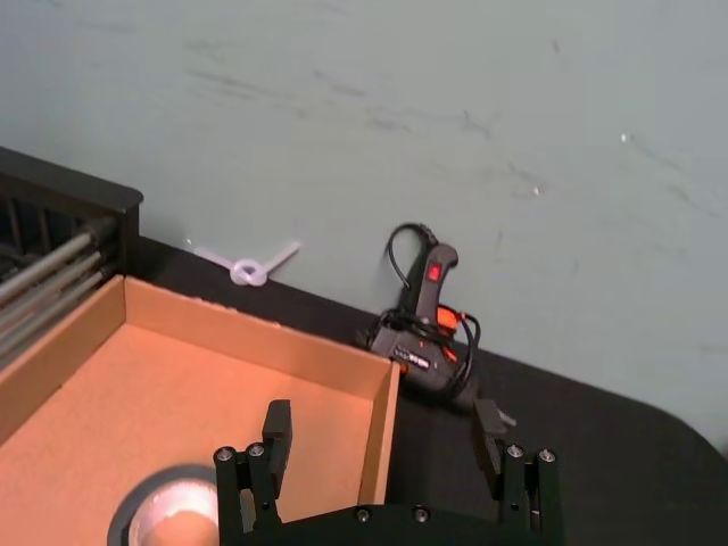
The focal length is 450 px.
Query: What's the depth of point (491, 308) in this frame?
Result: I'd say 0.376 meters.
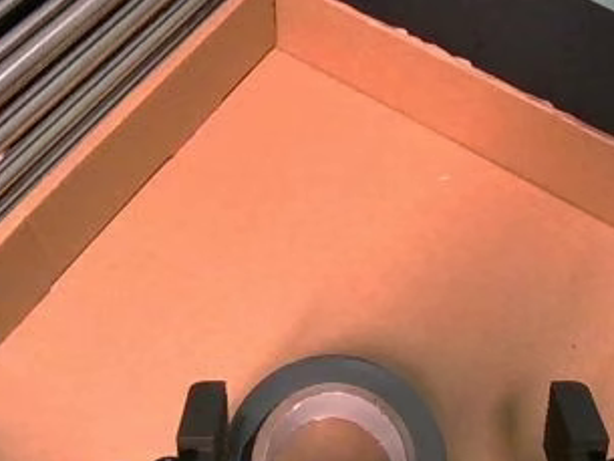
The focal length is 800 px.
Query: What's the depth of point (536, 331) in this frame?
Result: I'd say 0.258 meters.
